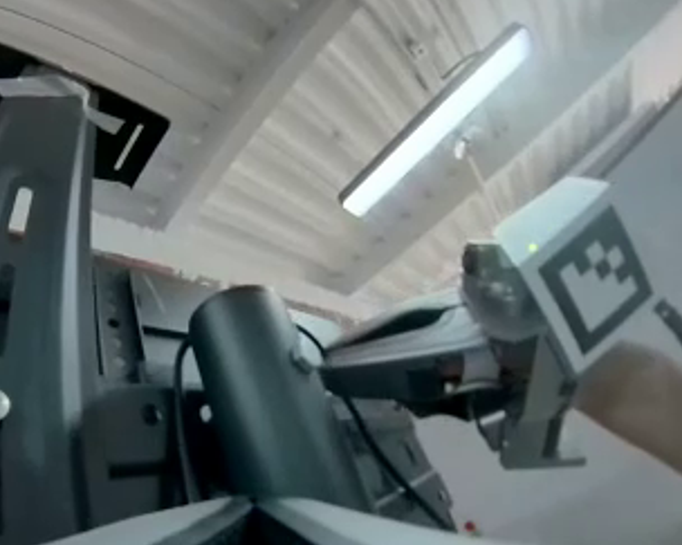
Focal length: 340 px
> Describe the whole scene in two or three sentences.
The camera looks up from a low angle at dark metal equipment, including a thick cylindrical post with black cables around it and a tall slotted upright on the left. On the right is a pale block with a black-and-white square marker, attached to a mechanical assembly. Overhead is a pale corrugated ceiling with beams and a long, lit light fixture.
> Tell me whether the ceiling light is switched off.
No, it's lit.
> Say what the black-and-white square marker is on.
The marker is on the face of a pale block on the right.
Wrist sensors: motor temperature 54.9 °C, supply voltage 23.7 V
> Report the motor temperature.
54.9 °C
> Which is further into the scene, point (357, 292) or the stand column at (16, 324)? Tell me briefly.
It would be point (357, 292).
